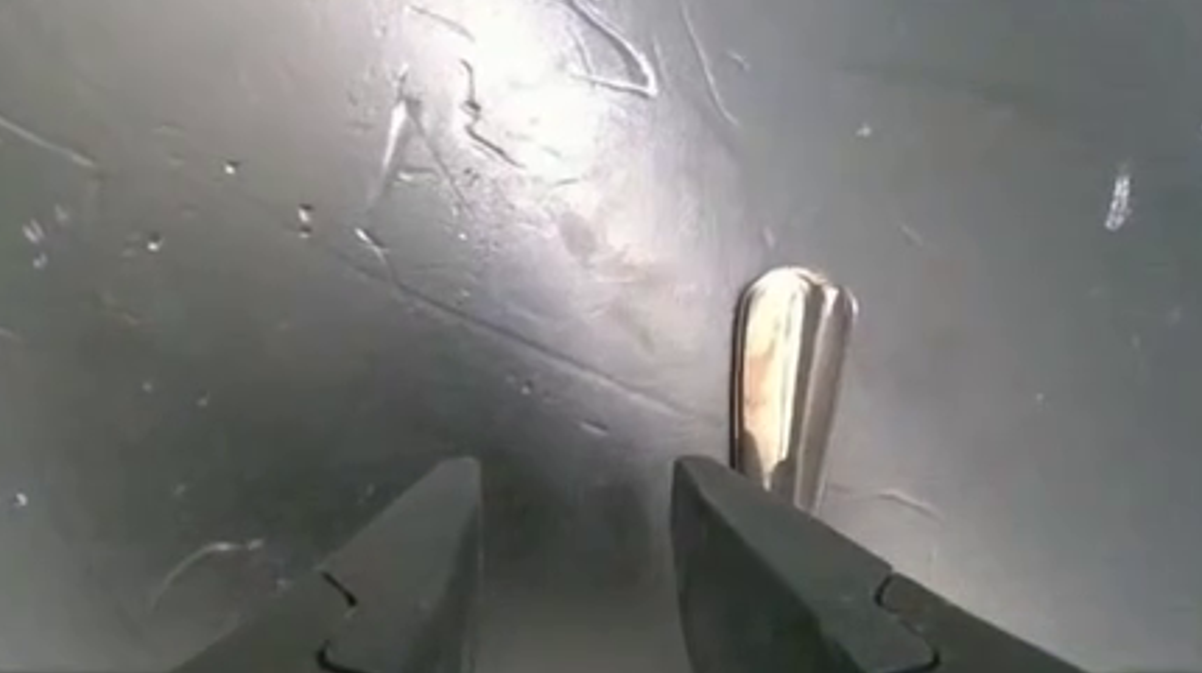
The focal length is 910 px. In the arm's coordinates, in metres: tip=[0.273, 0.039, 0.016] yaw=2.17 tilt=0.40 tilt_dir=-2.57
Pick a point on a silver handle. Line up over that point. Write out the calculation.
Silver handle: at (786, 381)
Where the gripper would land: (562, 480)
Offset right in the picture ≈ 0.032 m
Offset up in the picture ≈ 0.015 m
Picture right, in the arm's axes = (cos(yaw), sin(yaw)) = (cos(2.17), sin(2.17)) = (-0.564, 0.826)
Picture up, in the arm's axes = (-sin(yaw), cos(yaw)) = (-0.826, -0.564)
Move = offset right × picture right + offset up × picture up = 0.032 × (-0.564, 0.826) + 0.015 × (-0.826, -0.564) = (-0.030, 0.018) m
Target = tip + move = (0.273, 0.039) + (-0.030, 0.018) = (0.243, 0.057) m
Distance to move = √((-0.030)² + 0.018²) = 0.035 m
Lined up before the move (within 0.02 m)? 0.035 ≥ 0.02, so no
